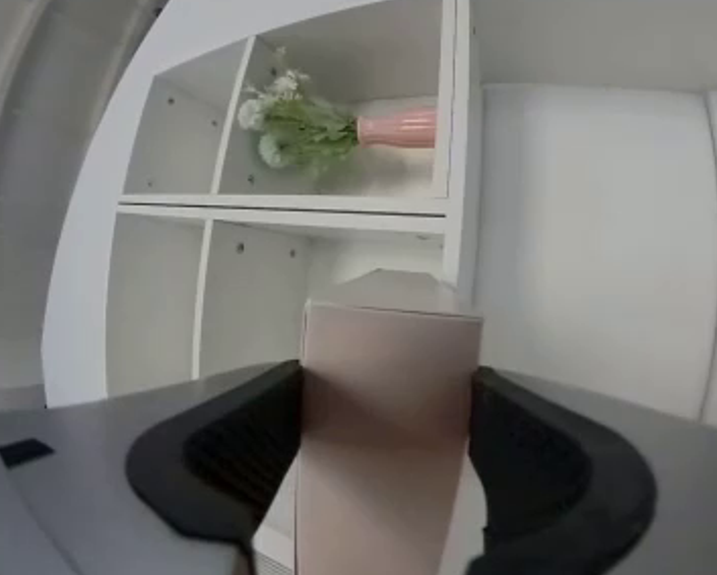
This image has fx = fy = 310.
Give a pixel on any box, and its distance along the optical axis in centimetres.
(380, 462), 10.4 cm

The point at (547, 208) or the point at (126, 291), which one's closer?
The point at (547, 208)

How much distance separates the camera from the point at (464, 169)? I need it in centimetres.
25.1 cm

